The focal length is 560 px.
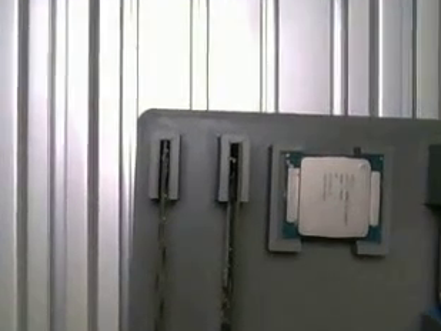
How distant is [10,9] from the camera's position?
317 millimetres

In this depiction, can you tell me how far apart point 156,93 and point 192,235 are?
0.083m

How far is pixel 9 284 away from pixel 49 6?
161 mm

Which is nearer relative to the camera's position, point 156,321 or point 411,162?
point 156,321

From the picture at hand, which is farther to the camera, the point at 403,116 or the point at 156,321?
the point at 403,116

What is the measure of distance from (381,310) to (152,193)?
14.3 cm

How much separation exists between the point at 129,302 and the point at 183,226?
53 millimetres

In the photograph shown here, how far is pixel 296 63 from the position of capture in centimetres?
32.7

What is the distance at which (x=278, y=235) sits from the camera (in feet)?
0.993

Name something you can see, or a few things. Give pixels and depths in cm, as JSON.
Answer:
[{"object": "grey holder tray", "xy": [323, 320], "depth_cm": 31.0}, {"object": "CPU", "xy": [336, 197], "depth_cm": 30.1}]

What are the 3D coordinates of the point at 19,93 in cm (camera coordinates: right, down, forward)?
(-11.5, -4.1, 31.5)

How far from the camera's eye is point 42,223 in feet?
1.022

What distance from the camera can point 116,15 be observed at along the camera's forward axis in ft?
1.058

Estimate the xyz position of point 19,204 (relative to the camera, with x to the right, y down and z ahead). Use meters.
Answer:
(-0.115, 0.022, 0.312)

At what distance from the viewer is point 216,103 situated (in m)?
0.322

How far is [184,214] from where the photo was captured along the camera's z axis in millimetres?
308

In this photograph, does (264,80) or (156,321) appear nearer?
(156,321)

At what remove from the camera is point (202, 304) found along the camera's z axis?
0.305m
